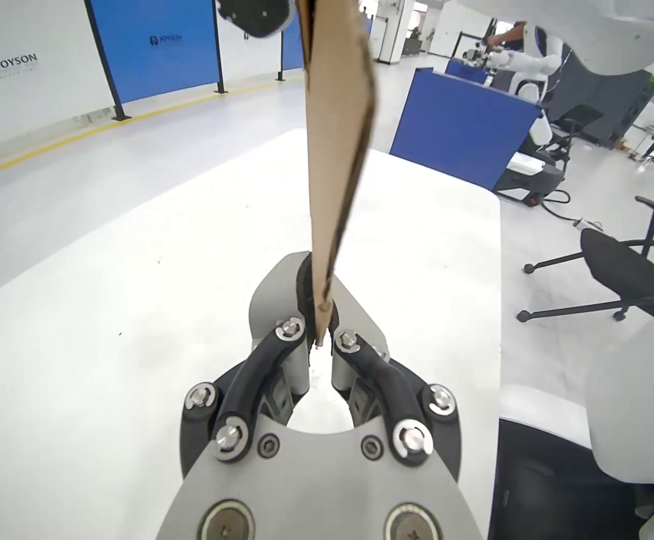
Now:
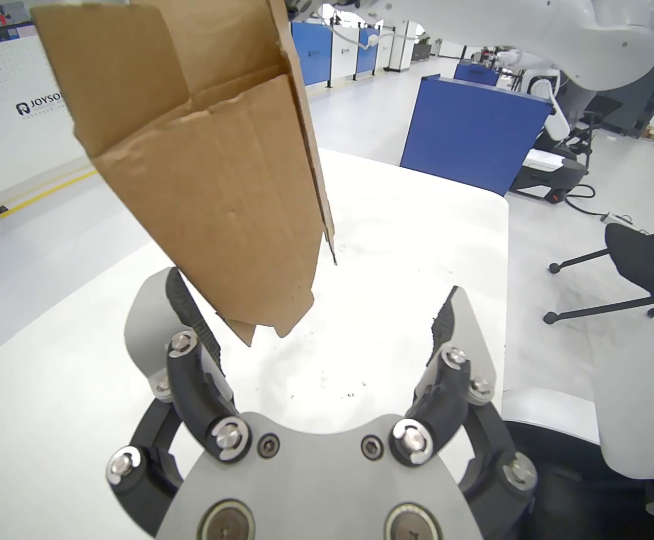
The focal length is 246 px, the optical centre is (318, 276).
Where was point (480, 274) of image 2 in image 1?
[474, 270]
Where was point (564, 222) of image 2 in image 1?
[539, 225]
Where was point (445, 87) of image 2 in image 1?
[438, 81]
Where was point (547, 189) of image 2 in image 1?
[526, 192]
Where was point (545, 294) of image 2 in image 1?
[519, 293]
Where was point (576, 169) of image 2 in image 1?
[555, 174]
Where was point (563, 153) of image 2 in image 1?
[543, 158]
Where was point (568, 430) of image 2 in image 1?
[543, 426]
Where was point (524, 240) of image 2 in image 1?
[502, 240]
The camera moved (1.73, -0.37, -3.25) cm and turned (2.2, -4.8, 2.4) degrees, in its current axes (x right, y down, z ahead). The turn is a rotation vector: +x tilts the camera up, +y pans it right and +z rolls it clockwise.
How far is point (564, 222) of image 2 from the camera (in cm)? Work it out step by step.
Match in image 1: (539, 225)
Lens distortion: too large to triangulate
Estimated depth ≈ 179.6 cm
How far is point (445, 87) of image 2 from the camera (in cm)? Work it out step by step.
Match in image 1: (438, 81)
Lens distortion: too large to triangulate
Estimated depth ≈ 116.2 cm
